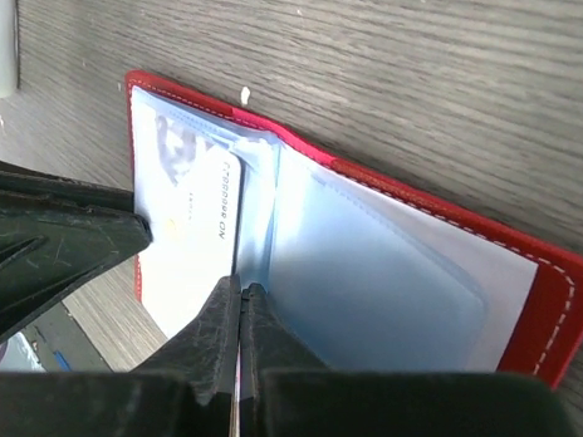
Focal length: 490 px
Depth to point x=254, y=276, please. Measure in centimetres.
Along the camera's viewing axis, point x=254, y=276 is 15.2 cm out.

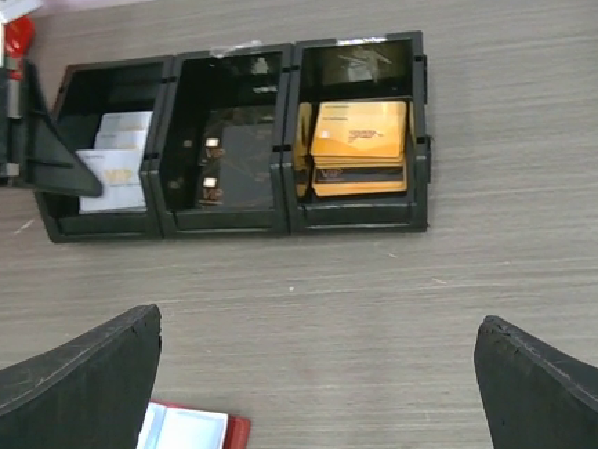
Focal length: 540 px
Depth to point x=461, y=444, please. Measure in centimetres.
Along the camera's viewing axis, point x=461, y=444 is 39.5 cm out.

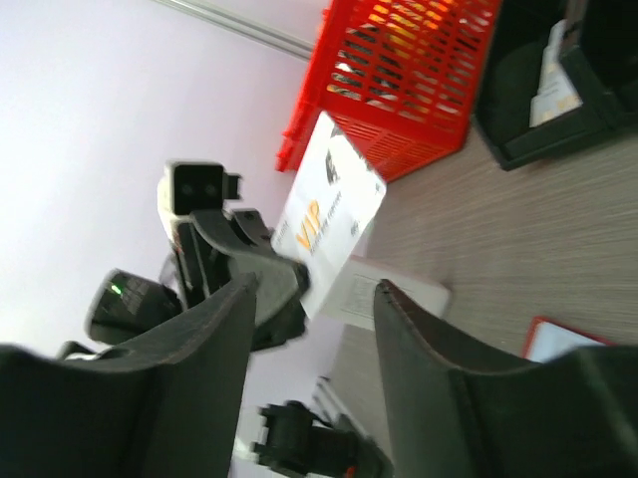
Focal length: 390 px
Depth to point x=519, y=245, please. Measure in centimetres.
Along the camera's viewing axis, point x=519, y=245 is 36.7 cm out.

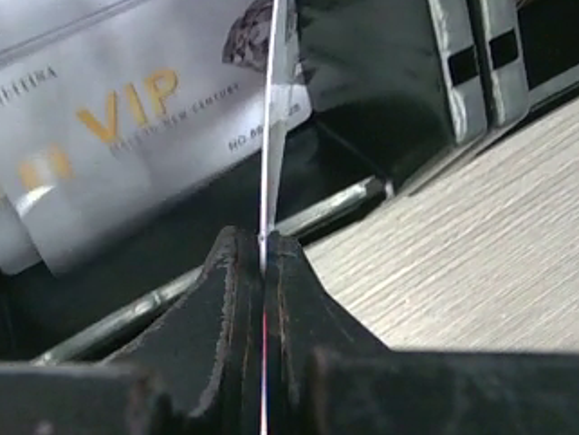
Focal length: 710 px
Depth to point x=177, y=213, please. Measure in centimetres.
Along the camera's viewing axis, point x=177, y=213 is 19.0 cm out.

